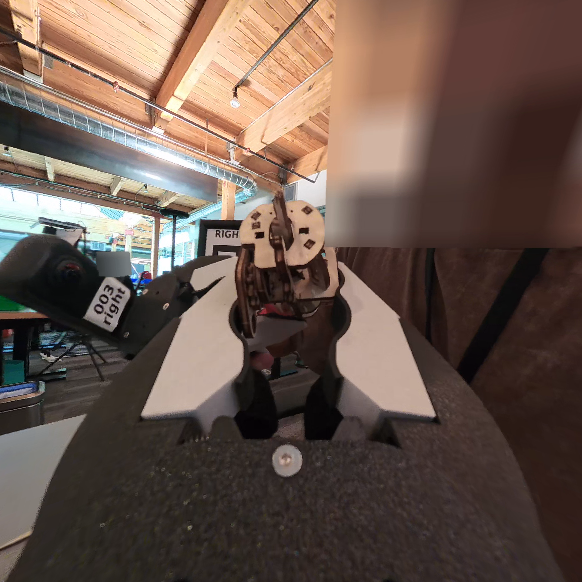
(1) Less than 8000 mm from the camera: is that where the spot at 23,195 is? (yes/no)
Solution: Yes.
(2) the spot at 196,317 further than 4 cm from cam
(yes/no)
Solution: Yes.
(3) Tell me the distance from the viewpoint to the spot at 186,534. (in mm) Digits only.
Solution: 41
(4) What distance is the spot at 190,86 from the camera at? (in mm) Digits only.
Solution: 2706
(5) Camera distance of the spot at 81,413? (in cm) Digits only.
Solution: 165.1
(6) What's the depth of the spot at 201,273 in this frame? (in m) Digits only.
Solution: 0.202
